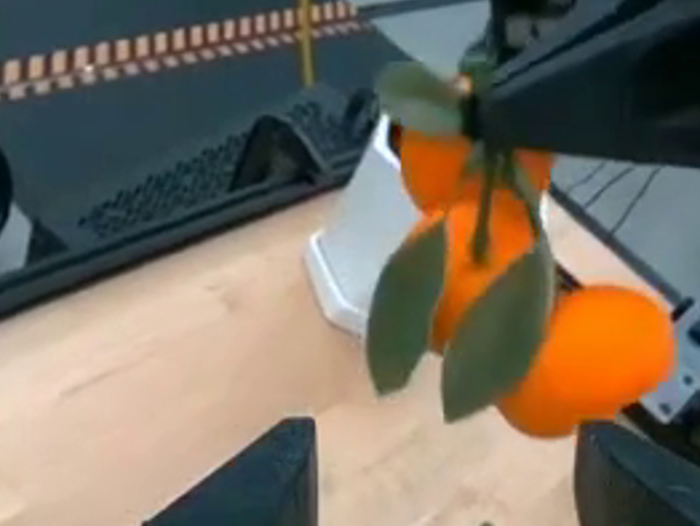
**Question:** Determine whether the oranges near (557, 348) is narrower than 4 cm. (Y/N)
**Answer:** Y

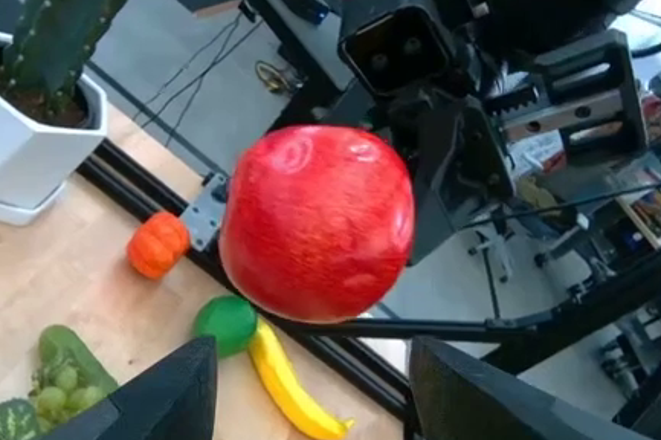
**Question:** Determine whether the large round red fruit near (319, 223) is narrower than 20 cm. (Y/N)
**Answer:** Y

